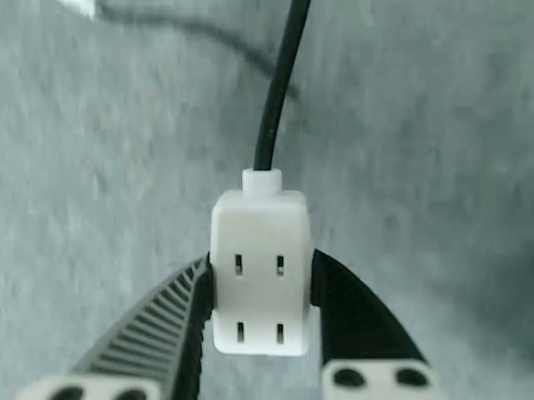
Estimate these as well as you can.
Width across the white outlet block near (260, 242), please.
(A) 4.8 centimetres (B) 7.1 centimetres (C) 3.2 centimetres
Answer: (C) 3.2 centimetres
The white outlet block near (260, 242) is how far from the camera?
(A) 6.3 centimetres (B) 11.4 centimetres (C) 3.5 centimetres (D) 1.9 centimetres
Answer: (B) 11.4 centimetres
